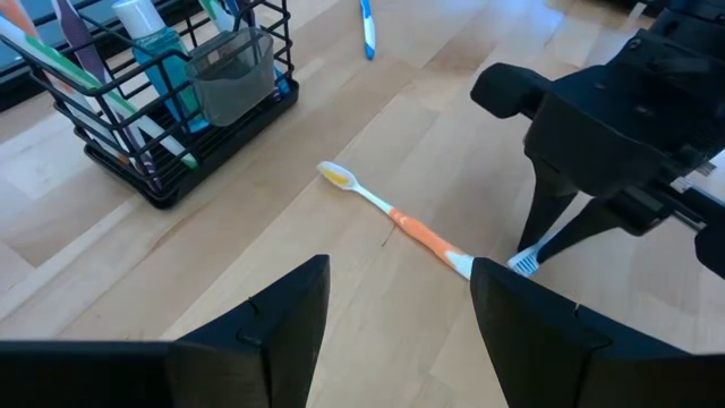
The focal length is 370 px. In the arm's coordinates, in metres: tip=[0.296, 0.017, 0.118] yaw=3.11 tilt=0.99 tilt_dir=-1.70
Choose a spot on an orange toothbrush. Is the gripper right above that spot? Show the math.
Orange toothbrush: at (397, 221)
Going straight down, the gripper lands at: (353, 372)
Gap right in the image ≈ 0.030 m
Gap up in the image ≈ 0.104 m
Image right, in the arm's axes = (cos(yaw), sin(yaw)) = (cos(3.11), sin(3.11)) = (-1.000, 0.032)
Image up, in the arm's axes = (-sin(yaw), cos(yaw)) = (-0.032, -1.000)
Move = gap right × image right + gap up × image up = 0.030 × (-1.000, 0.032) + 0.104 × (-0.032, -1.000) = (-0.033, -0.103) m
New position = tip + move = (0.296, 0.017) + (-0.033, -0.103) = (0.263, -0.086) m
Length of the move = √((-0.033)² + (-0.103)²) = 0.108 m
Lined up (within 0.02 m)? 0.108 ≥ 0.02, so no
